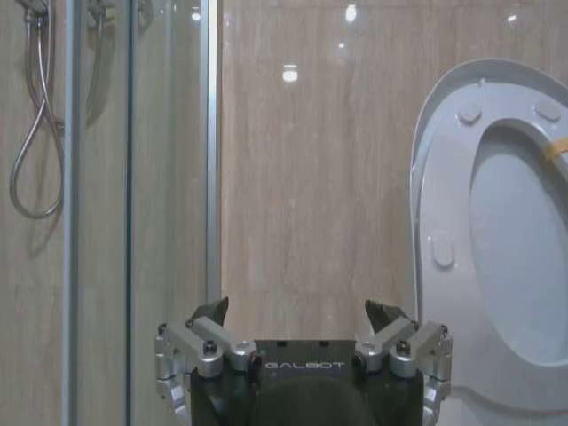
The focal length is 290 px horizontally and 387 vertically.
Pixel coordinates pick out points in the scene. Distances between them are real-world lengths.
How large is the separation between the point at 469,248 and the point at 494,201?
14.1cm

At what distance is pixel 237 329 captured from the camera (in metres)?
0.791

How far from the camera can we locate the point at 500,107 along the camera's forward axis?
52.3 cm

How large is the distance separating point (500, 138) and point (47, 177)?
1125 mm

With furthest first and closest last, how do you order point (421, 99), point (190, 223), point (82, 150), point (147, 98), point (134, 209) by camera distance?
point (421, 99) → point (190, 223) → point (147, 98) → point (134, 209) → point (82, 150)

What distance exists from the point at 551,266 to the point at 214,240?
27.49 inches

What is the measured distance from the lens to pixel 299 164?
0.808 meters

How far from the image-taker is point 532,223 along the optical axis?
0.517 metres

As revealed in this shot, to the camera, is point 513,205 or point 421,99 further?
point 421,99

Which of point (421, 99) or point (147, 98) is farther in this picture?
point (421, 99)

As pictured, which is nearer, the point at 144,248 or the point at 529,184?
the point at 144,248

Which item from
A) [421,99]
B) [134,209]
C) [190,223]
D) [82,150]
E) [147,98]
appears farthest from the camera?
[421,99]

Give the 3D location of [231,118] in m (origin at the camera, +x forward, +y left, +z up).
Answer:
(0.818, 0.158, 0.208)

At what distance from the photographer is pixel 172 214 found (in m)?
0.606

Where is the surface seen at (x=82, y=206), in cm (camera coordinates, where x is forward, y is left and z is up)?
(35.0, 24.9, 0.9)

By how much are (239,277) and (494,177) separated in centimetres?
60.9

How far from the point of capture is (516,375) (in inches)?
16.60

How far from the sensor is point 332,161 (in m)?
0.807

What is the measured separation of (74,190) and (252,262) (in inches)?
19.43

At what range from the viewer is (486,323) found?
0.424 m

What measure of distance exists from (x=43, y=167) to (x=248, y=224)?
607mm

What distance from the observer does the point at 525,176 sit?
1.732ft

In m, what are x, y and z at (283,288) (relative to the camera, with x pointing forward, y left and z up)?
(0.792, 0.009, -0.150)
